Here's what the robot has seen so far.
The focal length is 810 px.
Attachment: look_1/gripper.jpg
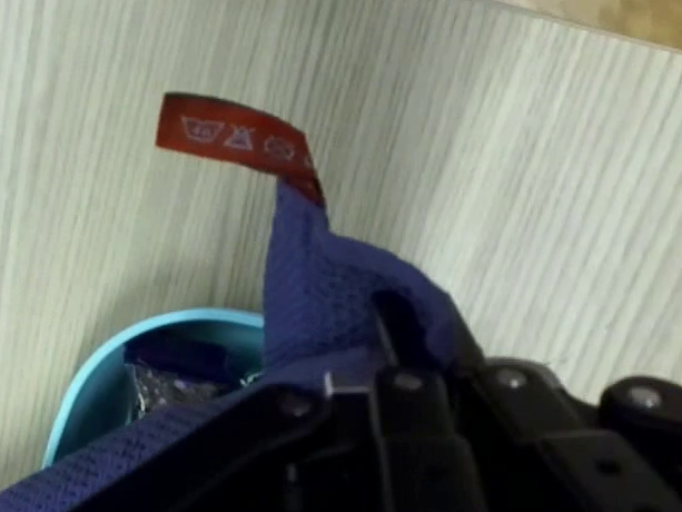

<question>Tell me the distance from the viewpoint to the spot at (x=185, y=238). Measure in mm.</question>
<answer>It's about 315 millimetres away.</answer>
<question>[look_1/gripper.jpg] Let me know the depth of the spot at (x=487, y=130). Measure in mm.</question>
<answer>Roughly 302 millimetres from the viewpoint.</answer>
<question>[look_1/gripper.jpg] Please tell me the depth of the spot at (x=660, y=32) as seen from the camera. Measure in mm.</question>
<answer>971 millimetres or so.</answer>
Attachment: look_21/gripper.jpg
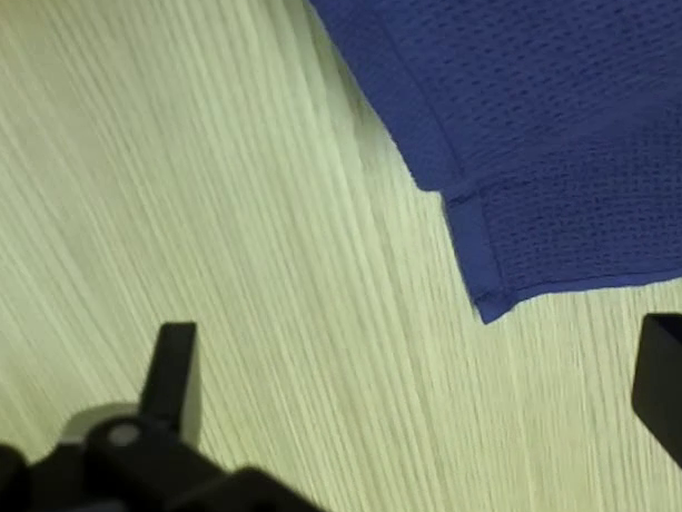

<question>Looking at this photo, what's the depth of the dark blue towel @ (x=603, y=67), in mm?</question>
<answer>It's 292 millimetres away.</answer>
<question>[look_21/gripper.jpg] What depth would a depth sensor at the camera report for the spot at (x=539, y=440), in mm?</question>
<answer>I'd estimate 443 millimetres.</answer>
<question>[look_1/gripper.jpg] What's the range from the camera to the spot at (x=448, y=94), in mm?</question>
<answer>The spot at (x=448, y=94) sits about 299 millimetres away.</answer>
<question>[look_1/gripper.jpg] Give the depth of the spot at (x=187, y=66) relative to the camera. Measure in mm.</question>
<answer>Its depth is about 300 millimetres.</answer>
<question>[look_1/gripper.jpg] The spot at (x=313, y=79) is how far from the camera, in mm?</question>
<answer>The depth is 300 millimetres.</answer>
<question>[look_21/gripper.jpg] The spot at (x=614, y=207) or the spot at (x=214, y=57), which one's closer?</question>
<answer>Should be the spot at (x=214, y=57).</answer>
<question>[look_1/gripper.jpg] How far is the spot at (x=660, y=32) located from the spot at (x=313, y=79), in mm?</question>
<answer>Around 792 millimetres, point to point.</answer>
